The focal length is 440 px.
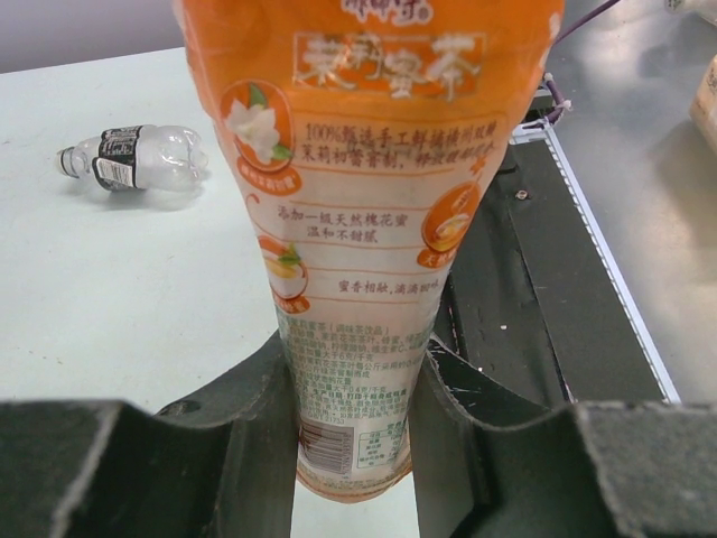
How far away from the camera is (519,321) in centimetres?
31.7

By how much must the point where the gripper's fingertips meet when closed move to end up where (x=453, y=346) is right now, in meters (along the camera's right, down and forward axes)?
(0.068, 0.036, 0.168)

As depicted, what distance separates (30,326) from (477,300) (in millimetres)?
374

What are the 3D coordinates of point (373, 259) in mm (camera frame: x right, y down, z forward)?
(2, -2, 79)

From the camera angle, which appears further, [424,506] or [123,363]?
[123,363]

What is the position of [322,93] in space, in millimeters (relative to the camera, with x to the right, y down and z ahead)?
(-5, -24, 59)

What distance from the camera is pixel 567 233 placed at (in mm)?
354

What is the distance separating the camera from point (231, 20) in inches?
2.21

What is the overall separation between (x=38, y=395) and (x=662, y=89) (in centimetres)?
63.2

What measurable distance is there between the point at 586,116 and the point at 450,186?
0.44 m

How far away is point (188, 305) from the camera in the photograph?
36.5 cm

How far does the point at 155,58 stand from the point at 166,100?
11.6cm

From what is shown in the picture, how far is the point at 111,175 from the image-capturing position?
0.41 metres

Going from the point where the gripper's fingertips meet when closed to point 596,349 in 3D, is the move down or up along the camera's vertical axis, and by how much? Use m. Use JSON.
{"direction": "down", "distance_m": 0.035}

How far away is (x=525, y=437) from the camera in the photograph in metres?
0.04

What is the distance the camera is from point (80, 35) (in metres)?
0.66

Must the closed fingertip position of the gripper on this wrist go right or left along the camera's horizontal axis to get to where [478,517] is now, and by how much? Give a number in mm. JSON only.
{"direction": "right", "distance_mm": 19}

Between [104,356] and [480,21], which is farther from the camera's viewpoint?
[104,356]

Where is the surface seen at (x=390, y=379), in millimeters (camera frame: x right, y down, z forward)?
(7, 25, 104)

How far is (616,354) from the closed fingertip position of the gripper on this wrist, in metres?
0.23

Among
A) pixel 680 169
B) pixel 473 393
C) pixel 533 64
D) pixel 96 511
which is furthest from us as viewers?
pixel 680 169

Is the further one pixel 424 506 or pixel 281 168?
pixel 424 506

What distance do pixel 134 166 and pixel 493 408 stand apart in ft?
1.40

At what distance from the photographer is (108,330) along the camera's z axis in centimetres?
36.0

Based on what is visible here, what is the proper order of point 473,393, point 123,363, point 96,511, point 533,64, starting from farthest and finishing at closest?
point 123,363 → point 473,393 → point 533,64 → point 96,511

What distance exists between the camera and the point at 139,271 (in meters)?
0.39

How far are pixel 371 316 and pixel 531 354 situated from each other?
24.6 centimetres
